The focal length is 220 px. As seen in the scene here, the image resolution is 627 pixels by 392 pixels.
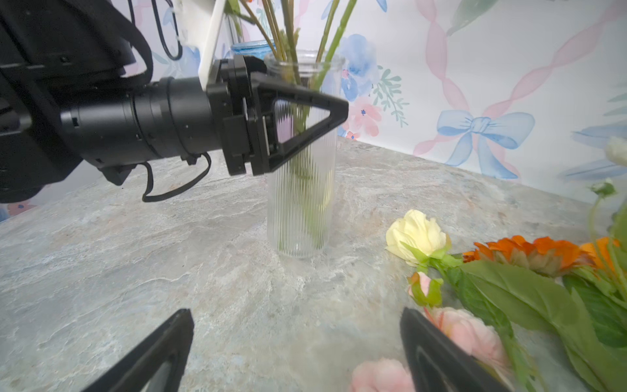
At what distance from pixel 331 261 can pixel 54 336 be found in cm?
34.8

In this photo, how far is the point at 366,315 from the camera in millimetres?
252

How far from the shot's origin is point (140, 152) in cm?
17.1

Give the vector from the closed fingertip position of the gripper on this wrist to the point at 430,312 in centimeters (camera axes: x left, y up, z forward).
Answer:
(-12.9, -5.3, 11.4)

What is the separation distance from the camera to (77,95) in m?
0.16

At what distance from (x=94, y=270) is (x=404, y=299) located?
1.429 ft

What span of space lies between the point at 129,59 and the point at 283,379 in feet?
0.93

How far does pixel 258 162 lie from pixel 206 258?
0.22m

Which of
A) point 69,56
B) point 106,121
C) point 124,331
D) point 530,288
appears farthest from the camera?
point 124,331

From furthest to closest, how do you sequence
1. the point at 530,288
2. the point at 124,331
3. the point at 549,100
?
the point at 549,100, the point at 124,331, the point at 530,288

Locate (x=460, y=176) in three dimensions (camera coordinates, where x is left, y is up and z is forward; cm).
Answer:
(-32.1, 3.5, 42.8)

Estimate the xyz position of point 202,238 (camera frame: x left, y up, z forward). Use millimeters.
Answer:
(154, -66, 360)

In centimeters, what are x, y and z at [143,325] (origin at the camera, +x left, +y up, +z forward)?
(18.3, -14.5, 26.3)

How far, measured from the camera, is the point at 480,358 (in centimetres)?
17.5

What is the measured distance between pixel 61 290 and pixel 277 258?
30.4 centimetres

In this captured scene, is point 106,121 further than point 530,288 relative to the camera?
No

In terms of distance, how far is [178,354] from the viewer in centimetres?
7.5

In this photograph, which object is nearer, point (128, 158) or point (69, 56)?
point (69, 56)

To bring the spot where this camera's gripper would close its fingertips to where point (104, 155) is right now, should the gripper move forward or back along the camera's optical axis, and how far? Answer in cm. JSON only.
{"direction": "forward", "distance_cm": 7.1}

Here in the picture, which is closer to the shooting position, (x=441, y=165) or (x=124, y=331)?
(x=124, y=331)

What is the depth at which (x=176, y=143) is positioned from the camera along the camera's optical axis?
171 mm

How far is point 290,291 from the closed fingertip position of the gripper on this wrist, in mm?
196

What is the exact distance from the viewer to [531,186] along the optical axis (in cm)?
41.2

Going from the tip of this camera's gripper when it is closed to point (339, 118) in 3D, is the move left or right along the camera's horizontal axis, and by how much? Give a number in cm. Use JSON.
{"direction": "right", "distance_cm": 3.5}

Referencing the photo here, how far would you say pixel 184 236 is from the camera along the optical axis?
36.6 cm

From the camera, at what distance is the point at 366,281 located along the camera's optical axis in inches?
11.08

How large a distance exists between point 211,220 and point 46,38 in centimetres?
29.4
